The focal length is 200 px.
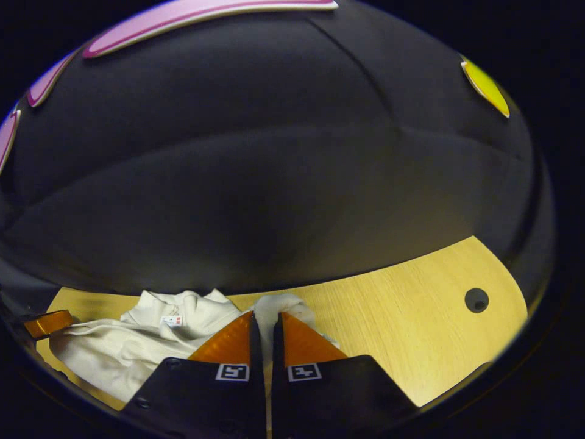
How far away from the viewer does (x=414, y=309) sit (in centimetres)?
20.8

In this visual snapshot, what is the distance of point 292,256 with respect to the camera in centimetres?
20.9

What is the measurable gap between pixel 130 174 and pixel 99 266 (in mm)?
211

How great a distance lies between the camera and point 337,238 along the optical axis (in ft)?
0.655

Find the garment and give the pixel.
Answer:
(111, 356)

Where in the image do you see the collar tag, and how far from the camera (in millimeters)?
(170, 320), 215 millimeters

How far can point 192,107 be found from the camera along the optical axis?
0.269 feet

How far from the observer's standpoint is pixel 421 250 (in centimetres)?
27.6

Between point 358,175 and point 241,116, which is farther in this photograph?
point 358,175

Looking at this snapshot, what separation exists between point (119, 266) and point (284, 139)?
263mm

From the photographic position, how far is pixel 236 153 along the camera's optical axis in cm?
11.2

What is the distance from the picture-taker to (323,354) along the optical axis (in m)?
0.076

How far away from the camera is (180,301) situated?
0.245m

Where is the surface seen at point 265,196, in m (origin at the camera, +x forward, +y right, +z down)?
(0.142, -0.020, -0.020)

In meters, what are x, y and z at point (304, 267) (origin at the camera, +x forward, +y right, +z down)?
(0.232, 0.016, 0.066)

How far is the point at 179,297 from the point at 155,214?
0.203m

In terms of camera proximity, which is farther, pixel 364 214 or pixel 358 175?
pixel 364 214

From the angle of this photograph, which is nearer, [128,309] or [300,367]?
[300,367]

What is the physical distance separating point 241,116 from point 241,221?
0.093 meters
